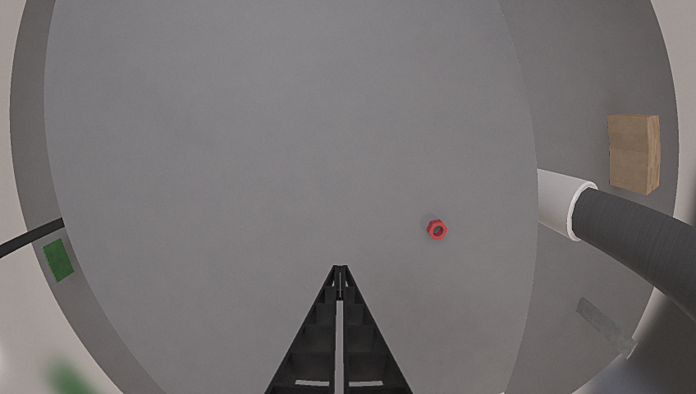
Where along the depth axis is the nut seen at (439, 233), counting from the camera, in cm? 25.8 cm, roughly.
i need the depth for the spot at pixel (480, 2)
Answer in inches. It's about 7.9 in away.
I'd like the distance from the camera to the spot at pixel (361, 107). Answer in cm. The spot at pixel (361, 107) sits about 23.3 cm away.
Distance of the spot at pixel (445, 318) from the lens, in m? It's roughly 0.293 m from the lens.
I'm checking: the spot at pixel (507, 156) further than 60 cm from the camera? no
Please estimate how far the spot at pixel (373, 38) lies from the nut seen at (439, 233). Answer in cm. Straight line: 21.7 cm.
